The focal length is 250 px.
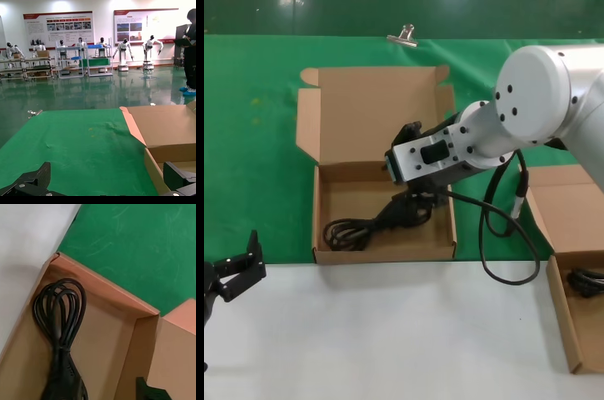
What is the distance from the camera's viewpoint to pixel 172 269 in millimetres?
474

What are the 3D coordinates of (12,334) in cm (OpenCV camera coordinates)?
(-10.4, 3.9, 30.7)

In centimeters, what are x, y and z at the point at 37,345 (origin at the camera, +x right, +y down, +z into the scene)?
(-7.7, 5.5, 31.8)

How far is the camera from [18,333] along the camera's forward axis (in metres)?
0.309

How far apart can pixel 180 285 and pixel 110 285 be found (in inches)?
8.03

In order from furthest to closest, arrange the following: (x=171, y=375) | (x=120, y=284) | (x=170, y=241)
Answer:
(x=170, y=241) → (x=120, y=284) → (x=171, y=375)

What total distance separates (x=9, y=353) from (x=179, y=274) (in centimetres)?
34.2

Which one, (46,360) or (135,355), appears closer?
(46,360)

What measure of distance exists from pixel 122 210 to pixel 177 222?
0.141 metres

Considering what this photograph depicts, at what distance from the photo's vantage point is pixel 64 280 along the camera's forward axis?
33.5 centimetres

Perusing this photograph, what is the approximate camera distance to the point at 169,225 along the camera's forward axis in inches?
19.33

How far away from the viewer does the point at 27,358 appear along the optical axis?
30.9 centimetres

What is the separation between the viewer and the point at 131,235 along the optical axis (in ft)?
1.426

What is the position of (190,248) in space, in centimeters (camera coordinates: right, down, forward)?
(19.3, -11.2, 51.4)

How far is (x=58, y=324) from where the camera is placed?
12.77 inches

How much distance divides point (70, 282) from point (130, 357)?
14.6cm

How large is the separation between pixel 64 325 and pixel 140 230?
9.26 inches

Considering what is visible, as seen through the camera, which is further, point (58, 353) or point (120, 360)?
point (120, 360)

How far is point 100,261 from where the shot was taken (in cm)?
39.2

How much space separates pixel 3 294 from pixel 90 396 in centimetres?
17.8

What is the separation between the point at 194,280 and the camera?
0.502 m

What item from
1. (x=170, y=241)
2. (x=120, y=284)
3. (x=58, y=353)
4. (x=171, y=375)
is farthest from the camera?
(x=170, y=241)
